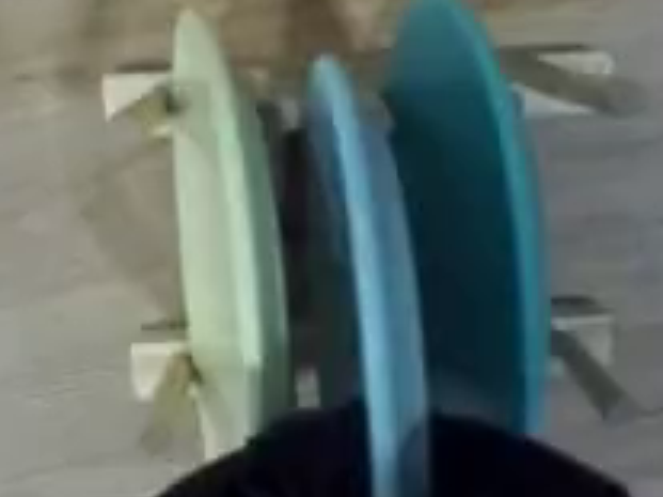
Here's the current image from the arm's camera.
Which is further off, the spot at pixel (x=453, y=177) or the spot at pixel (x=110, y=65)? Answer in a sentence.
The spot at pixel (x=110, y=65) is the farther one.
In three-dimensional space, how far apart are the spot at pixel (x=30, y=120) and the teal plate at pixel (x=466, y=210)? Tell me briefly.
Around 138 millimeters, point to point.
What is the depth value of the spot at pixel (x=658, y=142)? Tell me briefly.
About 314 millimeters from the camera.
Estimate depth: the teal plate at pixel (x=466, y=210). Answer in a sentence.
Its depth is about 217 millimeters.
